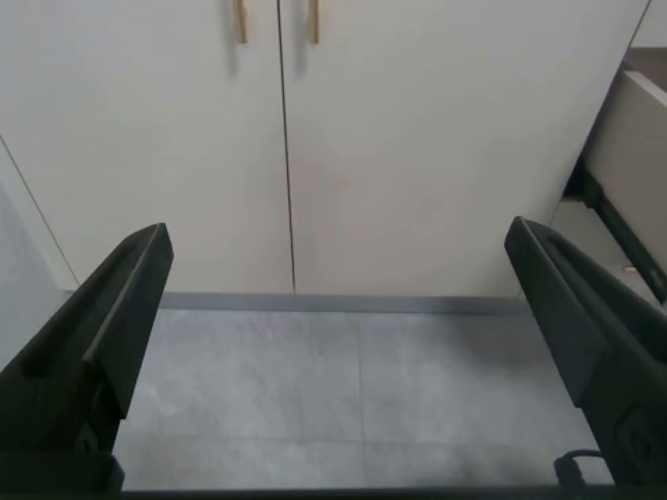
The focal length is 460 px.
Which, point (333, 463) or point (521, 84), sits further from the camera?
point (333, 463)

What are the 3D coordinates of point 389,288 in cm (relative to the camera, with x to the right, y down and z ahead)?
(10.5, 7.5, 87.1)

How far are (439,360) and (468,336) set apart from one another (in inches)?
3.58

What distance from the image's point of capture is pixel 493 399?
852 mm

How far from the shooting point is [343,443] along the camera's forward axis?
2.597 ft

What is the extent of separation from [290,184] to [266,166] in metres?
0.048

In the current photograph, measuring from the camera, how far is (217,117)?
618mm

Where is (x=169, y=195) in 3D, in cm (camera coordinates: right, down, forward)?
(-26.3, -8.7, 70.7)

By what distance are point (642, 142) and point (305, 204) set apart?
455 mm

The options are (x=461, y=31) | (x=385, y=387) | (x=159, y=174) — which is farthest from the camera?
(x=385, y=387)

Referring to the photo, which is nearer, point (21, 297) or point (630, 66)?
point (630, 66)

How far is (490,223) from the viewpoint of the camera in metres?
0.756

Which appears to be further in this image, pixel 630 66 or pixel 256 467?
pixel 256 467

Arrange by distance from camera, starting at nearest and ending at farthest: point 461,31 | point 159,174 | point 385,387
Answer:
point 461,31 → point 159,174 → point 385,387

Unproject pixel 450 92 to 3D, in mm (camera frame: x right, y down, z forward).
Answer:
(151, -205, 599)

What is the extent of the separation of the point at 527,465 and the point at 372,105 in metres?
0.641

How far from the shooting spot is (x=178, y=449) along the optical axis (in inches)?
30.48

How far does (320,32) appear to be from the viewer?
54.4cm

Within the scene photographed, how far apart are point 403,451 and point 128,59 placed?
2.424 feet

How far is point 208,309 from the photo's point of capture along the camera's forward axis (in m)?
0.998

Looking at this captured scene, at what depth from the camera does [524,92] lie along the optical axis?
1.973 feet

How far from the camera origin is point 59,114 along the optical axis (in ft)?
1.985

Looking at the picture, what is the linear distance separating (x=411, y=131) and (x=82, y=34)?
0.439 m
